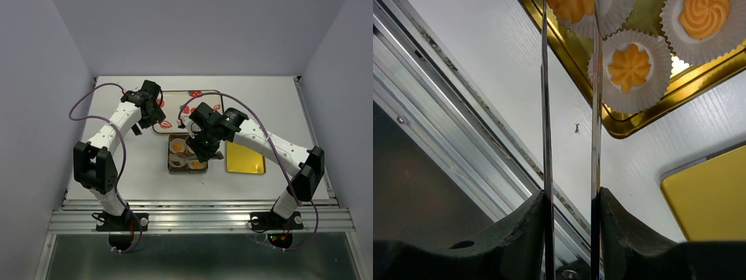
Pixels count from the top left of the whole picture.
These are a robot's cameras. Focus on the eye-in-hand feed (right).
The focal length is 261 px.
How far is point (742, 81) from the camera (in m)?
0.26
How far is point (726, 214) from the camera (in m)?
0.34
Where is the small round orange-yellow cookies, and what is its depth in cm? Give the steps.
Location: (630, 68)
Endpoints: (611, 75), (648, 58)
Size in the image = sqrt((648 - 611)^2 + (75 - 58)^2) = 41 px
Real size ≈ 4.0 cm
Depth = focal length * real size / size in the image = 261 * 4.0 / 41 = 25.5 cm
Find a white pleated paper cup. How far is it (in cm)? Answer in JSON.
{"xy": [651, 92], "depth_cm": 25.7}
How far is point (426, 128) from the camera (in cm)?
34.8
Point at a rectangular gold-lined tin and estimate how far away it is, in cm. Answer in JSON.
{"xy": [687, 85], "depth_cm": 26.6}
